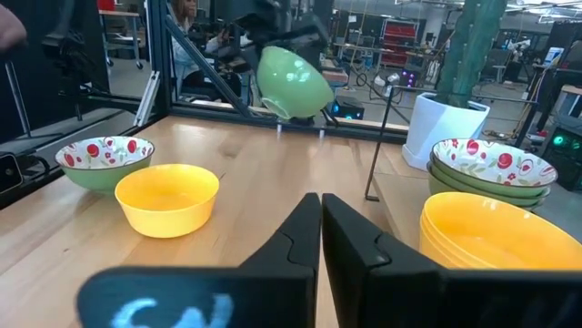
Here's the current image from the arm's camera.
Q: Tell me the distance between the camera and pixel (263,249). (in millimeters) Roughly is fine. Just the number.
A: 65
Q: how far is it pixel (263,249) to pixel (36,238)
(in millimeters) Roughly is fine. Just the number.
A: 380
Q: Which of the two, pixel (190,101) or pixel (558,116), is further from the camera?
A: pixel (558,116)
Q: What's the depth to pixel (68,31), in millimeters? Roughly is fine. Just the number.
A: 707
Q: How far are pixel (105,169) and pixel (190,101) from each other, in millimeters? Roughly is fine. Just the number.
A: 508
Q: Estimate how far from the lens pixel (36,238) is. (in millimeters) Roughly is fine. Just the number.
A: 322
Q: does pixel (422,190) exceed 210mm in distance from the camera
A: yes
